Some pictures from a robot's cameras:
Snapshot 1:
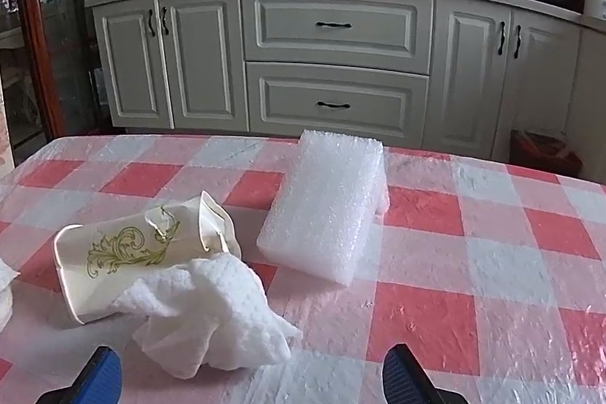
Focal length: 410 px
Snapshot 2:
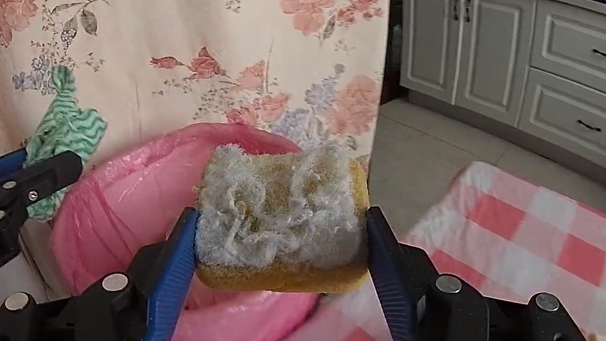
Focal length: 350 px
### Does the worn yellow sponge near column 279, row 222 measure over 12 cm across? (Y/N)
N

